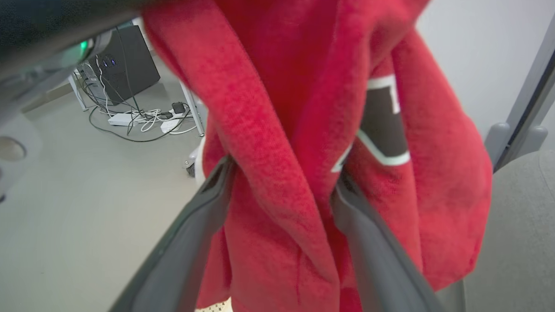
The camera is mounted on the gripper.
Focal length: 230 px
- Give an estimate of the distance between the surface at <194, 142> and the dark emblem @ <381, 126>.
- 112.7 centimetres
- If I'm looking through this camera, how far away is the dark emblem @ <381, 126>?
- 8.0 centimetres
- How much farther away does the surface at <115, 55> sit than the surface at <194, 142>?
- 43.0 centimetres
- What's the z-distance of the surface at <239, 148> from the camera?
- 7.9 centimetres
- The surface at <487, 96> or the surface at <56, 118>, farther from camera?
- The surface at <56, 118>
